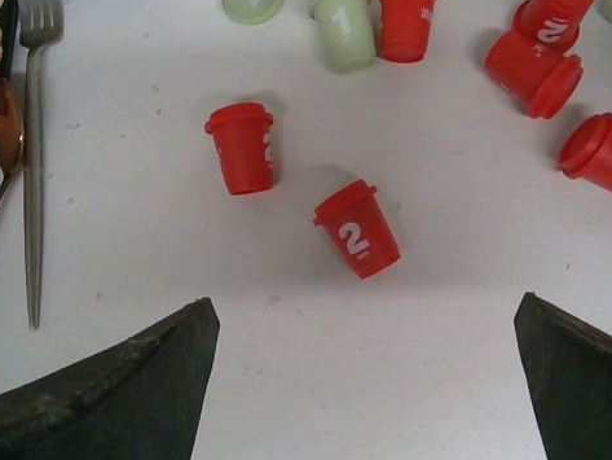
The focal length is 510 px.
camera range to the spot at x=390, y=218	274 mm
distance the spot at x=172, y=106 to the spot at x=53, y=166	78 mm
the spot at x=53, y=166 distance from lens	306 mm
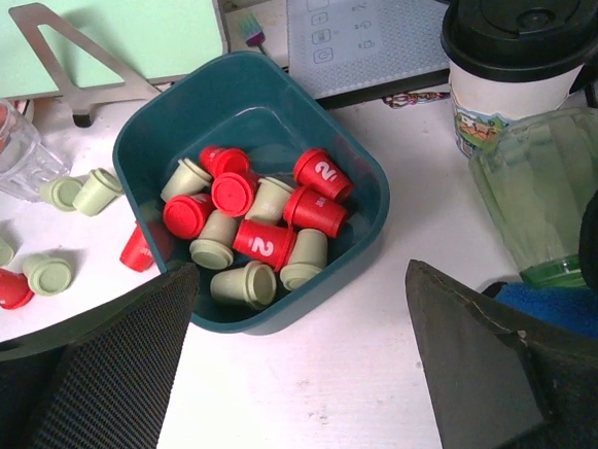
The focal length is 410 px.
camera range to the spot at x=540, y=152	229 mm
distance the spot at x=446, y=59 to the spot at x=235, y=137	204 mm
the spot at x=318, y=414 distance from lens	269 mm
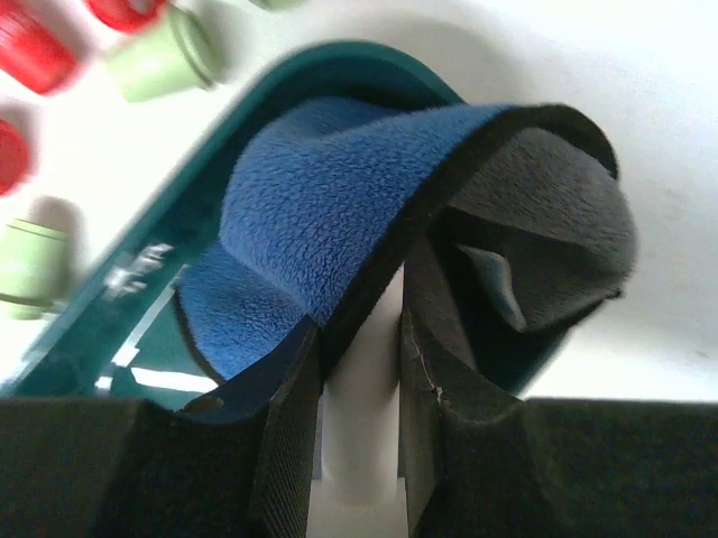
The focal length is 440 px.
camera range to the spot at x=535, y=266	154 mm
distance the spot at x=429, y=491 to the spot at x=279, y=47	213 mm
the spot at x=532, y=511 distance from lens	37 mm
